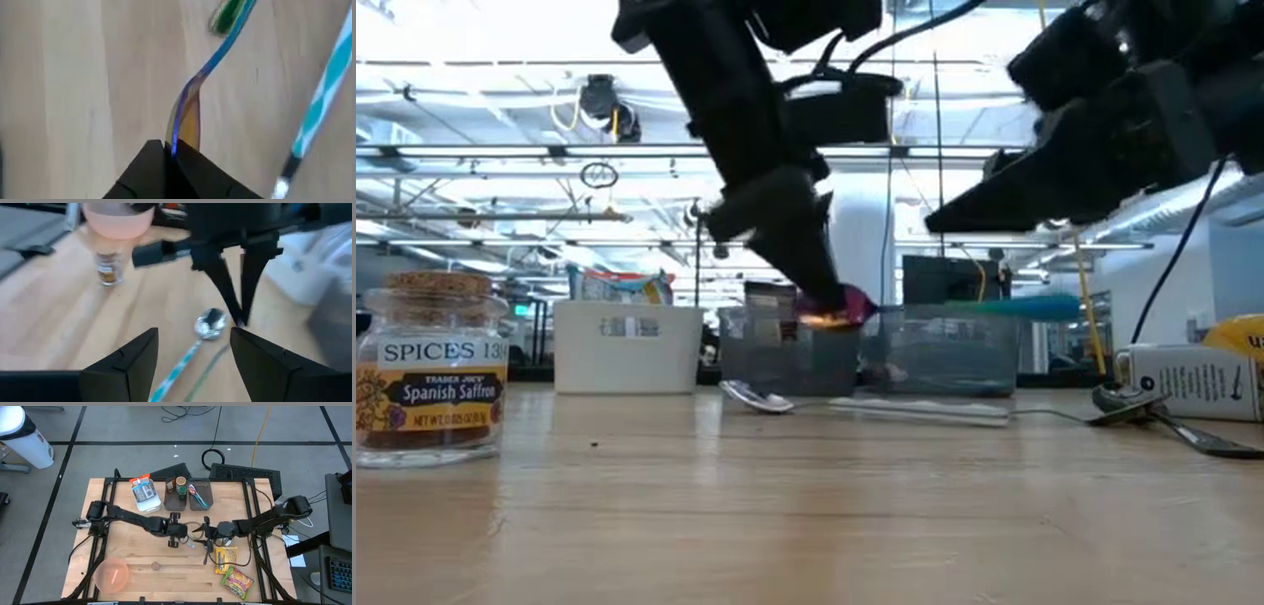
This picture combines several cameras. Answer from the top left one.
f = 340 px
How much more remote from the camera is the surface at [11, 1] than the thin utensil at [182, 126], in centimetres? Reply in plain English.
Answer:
My estimate is 11.1 cm.
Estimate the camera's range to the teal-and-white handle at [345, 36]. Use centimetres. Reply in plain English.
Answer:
15.2 cm from the camera.
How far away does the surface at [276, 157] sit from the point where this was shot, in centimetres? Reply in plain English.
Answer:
Maybe 16.5 cm.
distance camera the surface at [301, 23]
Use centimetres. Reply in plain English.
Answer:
Estimated at 16.6 cm.
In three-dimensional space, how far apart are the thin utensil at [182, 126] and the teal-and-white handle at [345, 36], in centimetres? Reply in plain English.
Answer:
8.9 cm or so.
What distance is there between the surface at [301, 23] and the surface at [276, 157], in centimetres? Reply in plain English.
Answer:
Roughly 6.4 cm.
